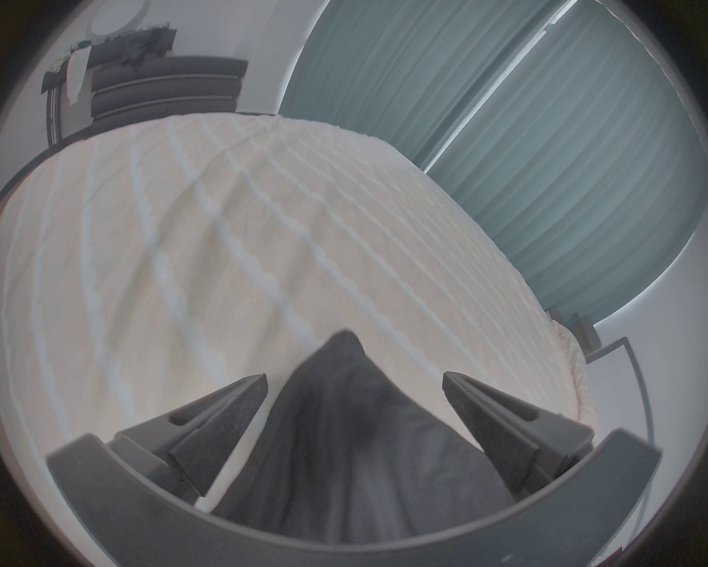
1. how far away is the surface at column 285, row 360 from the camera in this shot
14.1 cm.
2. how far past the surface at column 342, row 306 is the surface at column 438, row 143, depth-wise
81.0 cm.
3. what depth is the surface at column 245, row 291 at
15.3 cm.
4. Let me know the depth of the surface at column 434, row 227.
46.4 cm.
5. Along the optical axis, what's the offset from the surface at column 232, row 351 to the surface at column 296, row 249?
8.2 cm.
